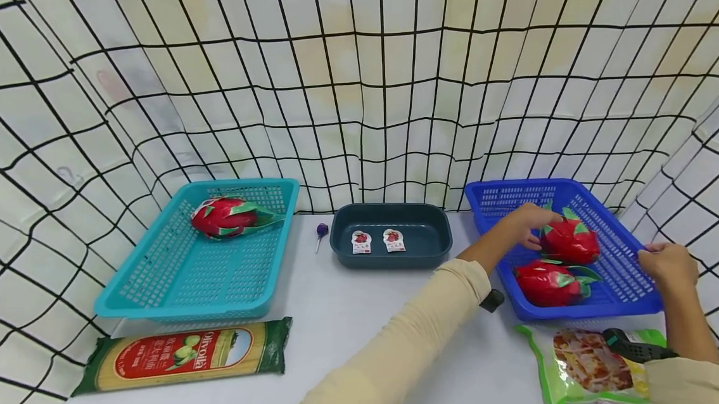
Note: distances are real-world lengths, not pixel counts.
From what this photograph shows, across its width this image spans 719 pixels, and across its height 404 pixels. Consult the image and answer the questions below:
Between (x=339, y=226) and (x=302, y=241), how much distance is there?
0.293ft

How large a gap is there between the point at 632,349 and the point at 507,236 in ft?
0.691

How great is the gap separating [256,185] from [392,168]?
1.033ft

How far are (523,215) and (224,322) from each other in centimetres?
53.6

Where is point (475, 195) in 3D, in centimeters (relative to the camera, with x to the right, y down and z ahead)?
(25.4, -1.6, 65.7)

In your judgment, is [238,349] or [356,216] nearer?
[238,349]

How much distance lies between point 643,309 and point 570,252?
5.34 inches

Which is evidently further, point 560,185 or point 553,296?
point 560,185

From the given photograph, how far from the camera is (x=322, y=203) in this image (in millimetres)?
761

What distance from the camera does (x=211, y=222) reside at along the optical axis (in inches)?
25.67

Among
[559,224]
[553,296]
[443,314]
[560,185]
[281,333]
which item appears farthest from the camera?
[560,185]

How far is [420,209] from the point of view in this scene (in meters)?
0.733

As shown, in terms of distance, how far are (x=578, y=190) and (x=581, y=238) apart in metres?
0.167

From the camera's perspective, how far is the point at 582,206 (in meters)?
0.635

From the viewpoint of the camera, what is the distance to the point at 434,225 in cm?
69.2

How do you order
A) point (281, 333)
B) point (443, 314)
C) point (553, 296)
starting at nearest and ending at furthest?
point (443, 314) → point (553, 296) → point (281, 333)

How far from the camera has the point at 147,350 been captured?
49.9 cm

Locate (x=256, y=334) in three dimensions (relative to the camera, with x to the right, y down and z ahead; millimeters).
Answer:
(-164, 237, 511)

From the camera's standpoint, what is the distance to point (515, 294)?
46.3cm

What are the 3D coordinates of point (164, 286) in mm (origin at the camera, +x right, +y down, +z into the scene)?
(-356, 171, 594)

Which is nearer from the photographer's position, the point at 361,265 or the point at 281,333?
the point at 281,333

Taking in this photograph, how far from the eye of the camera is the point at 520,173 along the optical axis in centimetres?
67.0

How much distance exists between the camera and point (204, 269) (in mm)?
640
